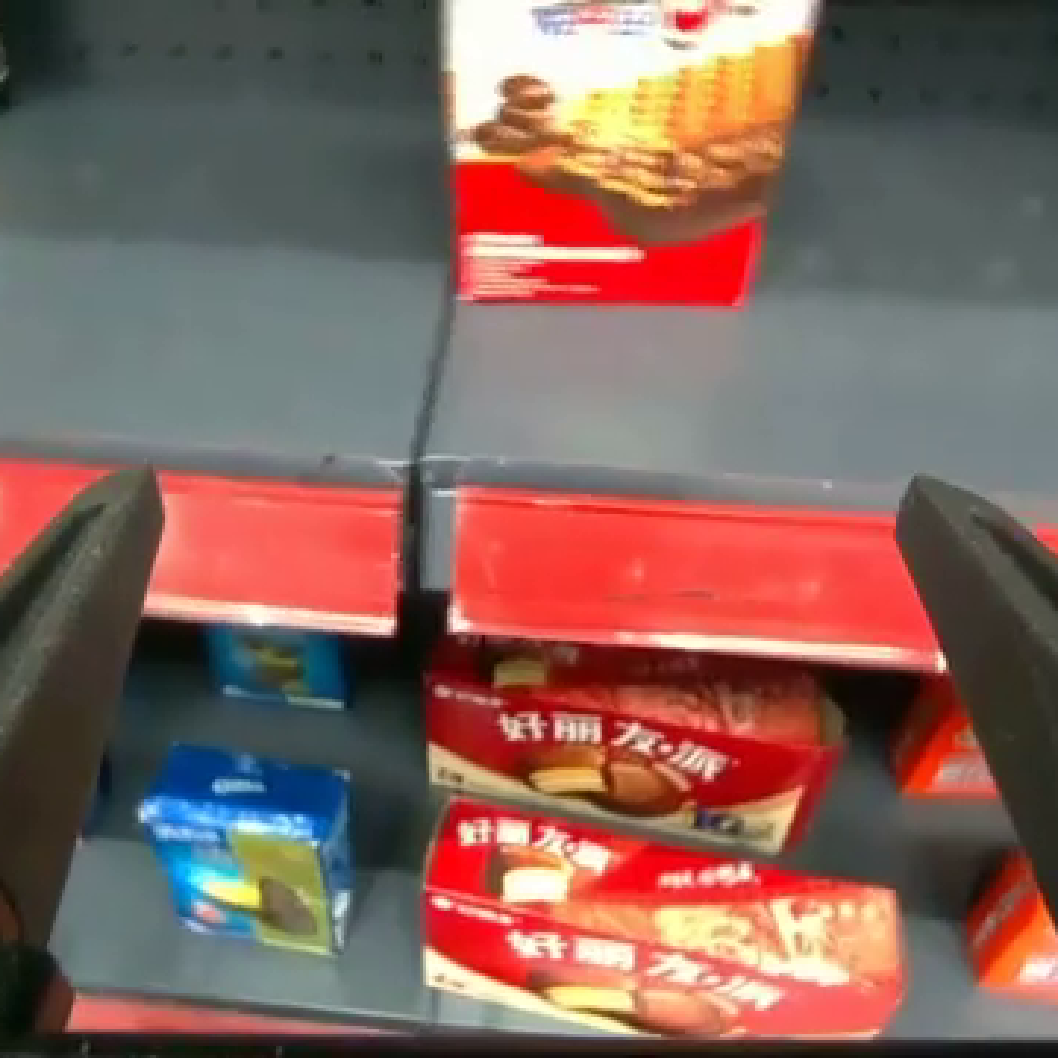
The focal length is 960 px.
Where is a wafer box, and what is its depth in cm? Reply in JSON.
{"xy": [621, 98], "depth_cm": 29.1}
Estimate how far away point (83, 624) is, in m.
0.096
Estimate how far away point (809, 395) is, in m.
0.294
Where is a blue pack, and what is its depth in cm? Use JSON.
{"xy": [242, 812], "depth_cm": 48.5}
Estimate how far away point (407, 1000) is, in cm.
53.4
